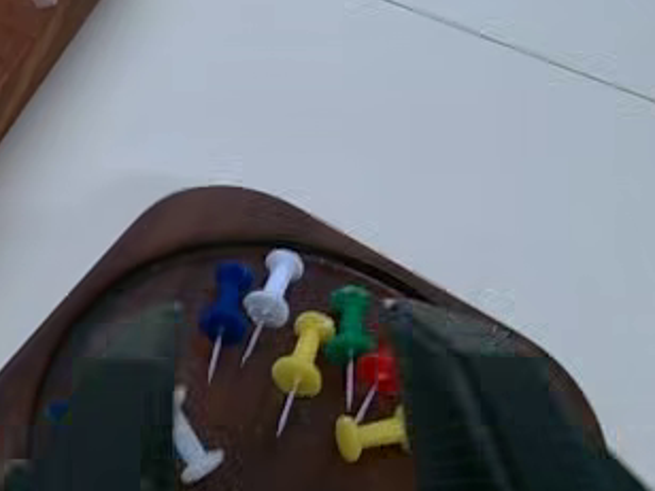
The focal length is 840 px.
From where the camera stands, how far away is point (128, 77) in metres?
0.19

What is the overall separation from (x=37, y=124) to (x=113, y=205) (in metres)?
0.03

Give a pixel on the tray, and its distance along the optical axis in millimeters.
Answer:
[220, 205], 163 millimeters

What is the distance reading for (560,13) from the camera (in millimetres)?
266

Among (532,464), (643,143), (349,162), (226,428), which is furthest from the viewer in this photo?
(643,143)

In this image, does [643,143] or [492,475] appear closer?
[492,475]

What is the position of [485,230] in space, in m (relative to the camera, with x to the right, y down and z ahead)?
(0.035, -0.003, 0.195)

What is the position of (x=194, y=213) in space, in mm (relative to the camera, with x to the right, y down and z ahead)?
(-26, -6, 159)

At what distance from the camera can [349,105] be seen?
8.16 inches

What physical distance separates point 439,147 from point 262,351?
3.31 inches

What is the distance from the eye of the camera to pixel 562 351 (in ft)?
0.59

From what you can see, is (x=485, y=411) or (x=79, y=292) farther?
(x=79, y=292)

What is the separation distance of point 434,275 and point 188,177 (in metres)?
0.06

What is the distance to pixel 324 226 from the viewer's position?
6.64 inches

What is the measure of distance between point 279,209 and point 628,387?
7.9 centimetres

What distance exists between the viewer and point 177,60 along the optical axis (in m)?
0.20

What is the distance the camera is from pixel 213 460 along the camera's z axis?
129 mm

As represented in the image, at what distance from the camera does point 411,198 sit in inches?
7.63
